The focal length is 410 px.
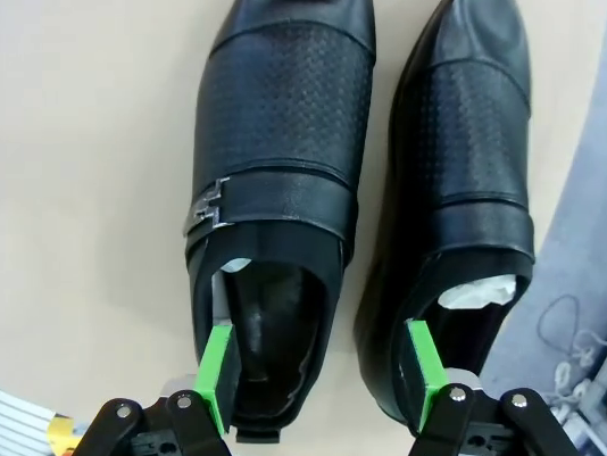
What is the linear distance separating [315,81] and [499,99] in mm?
101

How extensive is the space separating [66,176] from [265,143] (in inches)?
5.91

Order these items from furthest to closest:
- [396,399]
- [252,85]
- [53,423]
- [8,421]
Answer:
1. [8,421]
2. [53,423]
3. [396,399]
4. [252,85]

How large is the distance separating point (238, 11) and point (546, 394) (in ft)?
6.53

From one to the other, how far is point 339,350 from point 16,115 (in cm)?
28.2

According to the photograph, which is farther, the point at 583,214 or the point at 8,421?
the point at 583,214

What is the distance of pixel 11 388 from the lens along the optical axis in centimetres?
28.5

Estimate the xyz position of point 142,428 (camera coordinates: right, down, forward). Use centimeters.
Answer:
(-4.2, 5.2, 9.2)

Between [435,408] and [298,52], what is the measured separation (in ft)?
0.53

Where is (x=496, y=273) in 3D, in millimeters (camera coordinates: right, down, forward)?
(86, 21, 170)

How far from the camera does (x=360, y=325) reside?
27.6 centimetres

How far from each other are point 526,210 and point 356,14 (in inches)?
5.19

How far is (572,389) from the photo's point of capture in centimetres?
157.3

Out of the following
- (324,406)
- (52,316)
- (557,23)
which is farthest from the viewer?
(324,406)

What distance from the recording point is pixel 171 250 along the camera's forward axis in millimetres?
258

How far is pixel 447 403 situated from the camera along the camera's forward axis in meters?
0.09

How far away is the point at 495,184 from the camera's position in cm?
18.3

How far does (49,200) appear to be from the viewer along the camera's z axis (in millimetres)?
239

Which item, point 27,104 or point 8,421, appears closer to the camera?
point 27,104

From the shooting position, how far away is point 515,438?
0.09 meters

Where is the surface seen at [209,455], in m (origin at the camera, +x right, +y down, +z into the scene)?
(-0.022, 0.052, 0.082)

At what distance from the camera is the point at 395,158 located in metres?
0.24
